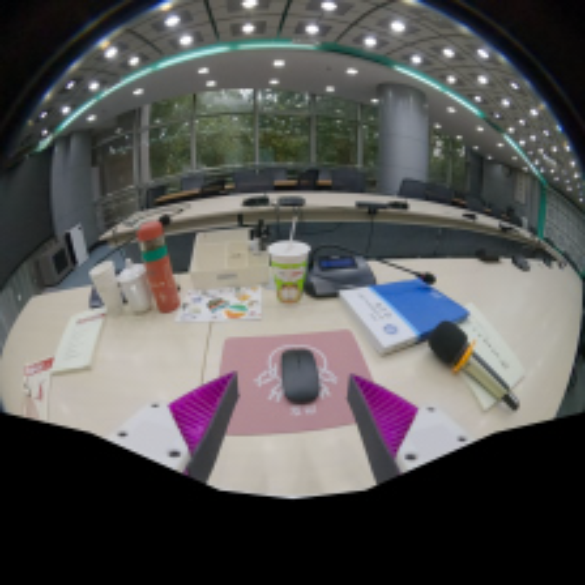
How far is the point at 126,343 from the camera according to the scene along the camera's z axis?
41.0cm

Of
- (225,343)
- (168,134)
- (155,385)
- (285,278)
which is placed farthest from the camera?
(168,134)

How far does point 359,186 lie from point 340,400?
3384 mm

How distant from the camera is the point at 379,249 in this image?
82.46 inches

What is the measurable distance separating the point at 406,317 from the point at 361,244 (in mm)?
1699

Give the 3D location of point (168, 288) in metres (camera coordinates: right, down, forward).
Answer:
(-0.298, -0.008, 0.491)

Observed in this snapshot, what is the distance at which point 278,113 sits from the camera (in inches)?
156.60

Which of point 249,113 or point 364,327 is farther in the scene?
point 249,113

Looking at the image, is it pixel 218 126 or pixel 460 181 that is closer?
pixel 218 126

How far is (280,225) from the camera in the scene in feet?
5.634

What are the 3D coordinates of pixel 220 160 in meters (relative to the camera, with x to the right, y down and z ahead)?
(-1.587, -2.882, 4.248)

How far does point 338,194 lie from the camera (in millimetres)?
2193

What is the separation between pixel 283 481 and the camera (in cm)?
21.1

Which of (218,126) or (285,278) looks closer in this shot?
(285,278)

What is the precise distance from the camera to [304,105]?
3964 mm

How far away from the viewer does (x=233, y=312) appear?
1.708 feet

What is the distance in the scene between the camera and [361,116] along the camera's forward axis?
4.294m

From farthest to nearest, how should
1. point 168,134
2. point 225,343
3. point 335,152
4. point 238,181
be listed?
1. point 335,152
2. point 168,134
3. point 238,181
4. point 225,343

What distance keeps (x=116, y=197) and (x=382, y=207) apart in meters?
5.376

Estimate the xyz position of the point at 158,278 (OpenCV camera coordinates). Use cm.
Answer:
(-31.3, -3.2, 46.5)

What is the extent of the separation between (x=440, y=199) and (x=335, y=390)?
438.4 centimetres

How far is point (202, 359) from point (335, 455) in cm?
28.9

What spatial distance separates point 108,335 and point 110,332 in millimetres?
12
